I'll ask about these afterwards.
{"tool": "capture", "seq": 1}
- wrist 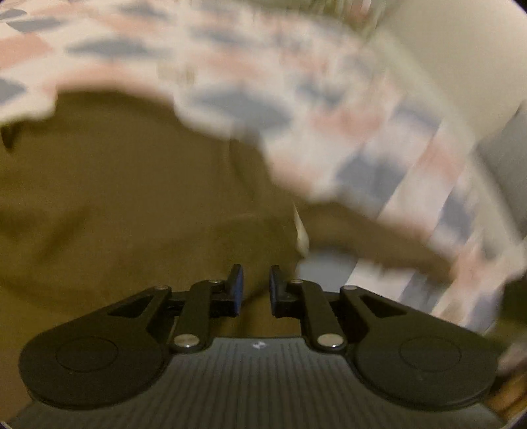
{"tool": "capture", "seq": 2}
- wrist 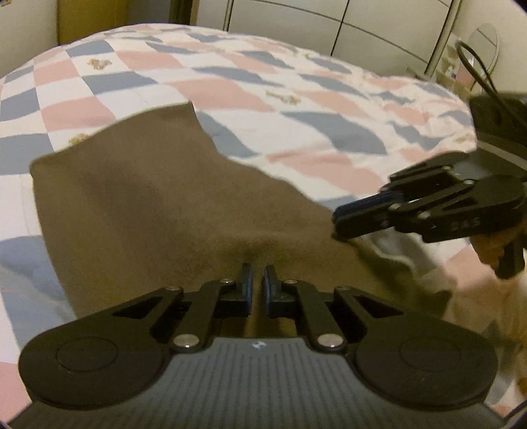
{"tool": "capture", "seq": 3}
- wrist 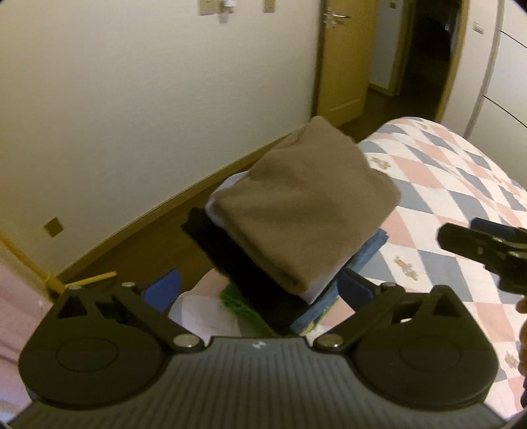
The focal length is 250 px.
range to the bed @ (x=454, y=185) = 65.8 centimetres.
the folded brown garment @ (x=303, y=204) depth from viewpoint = 27.8 centimetres.
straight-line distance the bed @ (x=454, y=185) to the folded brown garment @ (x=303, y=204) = 74.7 centimetres.
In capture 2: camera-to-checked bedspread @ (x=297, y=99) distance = 48.1 centimetres.
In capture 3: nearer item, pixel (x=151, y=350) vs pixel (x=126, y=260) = Pixel (x=151, y=350).
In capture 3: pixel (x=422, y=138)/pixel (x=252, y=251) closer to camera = Pixel (x=252, y=251).
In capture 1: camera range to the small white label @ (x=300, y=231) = 27.1 centimetres.
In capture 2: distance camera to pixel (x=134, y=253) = 17.0 centimetres.
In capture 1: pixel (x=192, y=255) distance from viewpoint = 22.1 centimetres.
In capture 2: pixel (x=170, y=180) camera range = 21.3 centimetres.
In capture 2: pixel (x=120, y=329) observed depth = 6.2 centimetres.
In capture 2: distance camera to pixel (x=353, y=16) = 134.8 centimetres.
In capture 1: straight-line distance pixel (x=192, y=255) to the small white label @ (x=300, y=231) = 12.1 centimetres.
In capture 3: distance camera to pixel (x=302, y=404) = 4.0 centimetres.
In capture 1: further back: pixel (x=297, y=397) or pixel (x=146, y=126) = Pixel (x=146, y=126).
